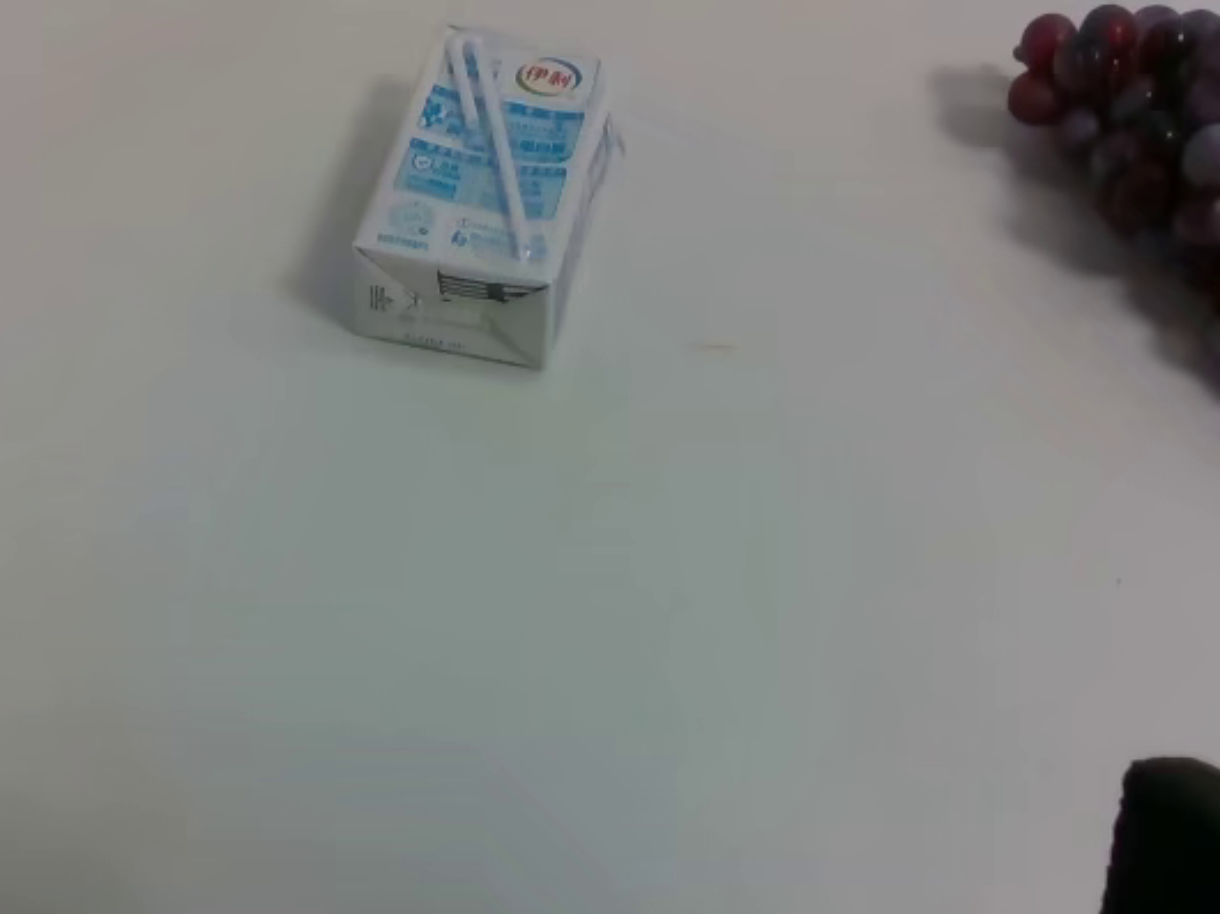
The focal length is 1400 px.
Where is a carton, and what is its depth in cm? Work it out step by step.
Position in the image: (484, 194)
Edge pixels: (433, 349), (534, 46)
Span in the image = sqrt((534 - 433)**2 + (349 - 46)**2) = 319 px
True span ~ 10.7 cm
Depth = focal length * true span / span in the image = 1400 * 10.7 / 319 = 47.0 cm
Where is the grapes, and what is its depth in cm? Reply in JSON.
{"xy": [1140, 139], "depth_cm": 45.1}
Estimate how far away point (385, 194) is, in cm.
43.3
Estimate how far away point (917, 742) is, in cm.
38.8
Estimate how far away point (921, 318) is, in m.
0.46
